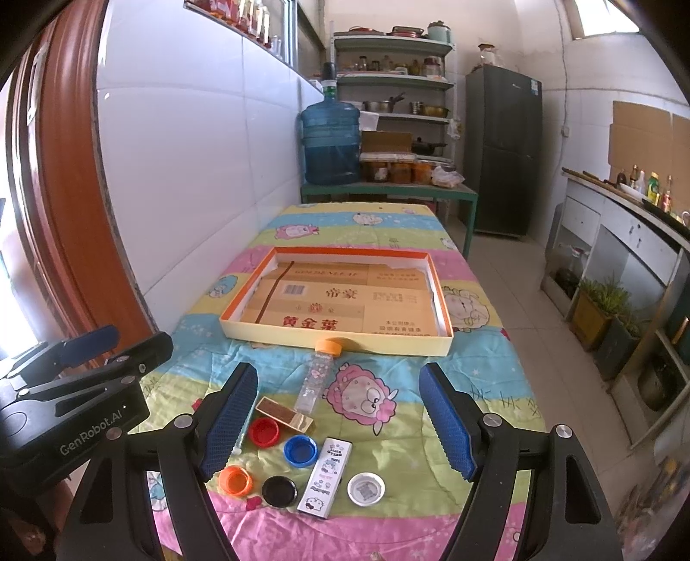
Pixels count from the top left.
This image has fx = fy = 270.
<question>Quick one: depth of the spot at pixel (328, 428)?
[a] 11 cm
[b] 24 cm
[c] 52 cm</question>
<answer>b</answer>
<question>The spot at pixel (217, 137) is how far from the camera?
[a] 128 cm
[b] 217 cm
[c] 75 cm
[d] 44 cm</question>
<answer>d</answer>
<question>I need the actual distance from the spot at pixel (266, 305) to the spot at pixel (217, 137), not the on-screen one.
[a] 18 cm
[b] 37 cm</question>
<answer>b</answer>
